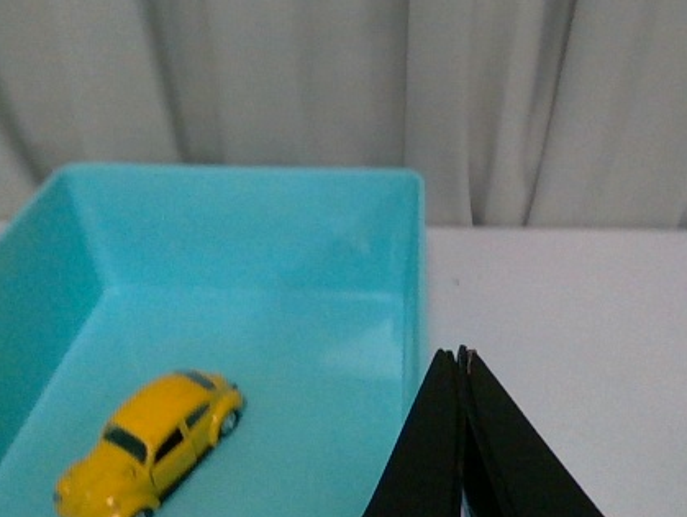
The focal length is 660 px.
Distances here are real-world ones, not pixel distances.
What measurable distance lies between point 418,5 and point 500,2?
2.14 inches

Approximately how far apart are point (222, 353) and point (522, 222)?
269mm

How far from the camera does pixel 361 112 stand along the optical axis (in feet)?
1.566

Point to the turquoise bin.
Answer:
(414, 265)

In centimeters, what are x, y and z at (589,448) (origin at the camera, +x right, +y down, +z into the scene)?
(14.3, 11.0, 37.8)

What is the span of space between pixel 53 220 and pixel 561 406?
337 mm

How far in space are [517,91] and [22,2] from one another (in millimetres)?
347

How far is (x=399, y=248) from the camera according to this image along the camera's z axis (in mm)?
448

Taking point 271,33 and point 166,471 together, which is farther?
point 271,33

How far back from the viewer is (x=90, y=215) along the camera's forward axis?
451 mm

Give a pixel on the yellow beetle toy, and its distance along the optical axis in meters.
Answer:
[151, 455], 0.327 meters

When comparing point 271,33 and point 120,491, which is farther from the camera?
point 271,33

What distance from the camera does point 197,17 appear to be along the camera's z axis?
443 mm

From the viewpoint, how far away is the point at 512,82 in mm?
447

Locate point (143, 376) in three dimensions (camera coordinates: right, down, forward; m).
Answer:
(-0.125, 0.073, 0.423)

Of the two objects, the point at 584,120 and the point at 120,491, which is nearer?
the point at 120,491

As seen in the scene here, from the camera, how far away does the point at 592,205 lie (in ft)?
1.718

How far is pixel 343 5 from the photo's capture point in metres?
0.424

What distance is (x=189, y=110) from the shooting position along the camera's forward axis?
1.620 ft
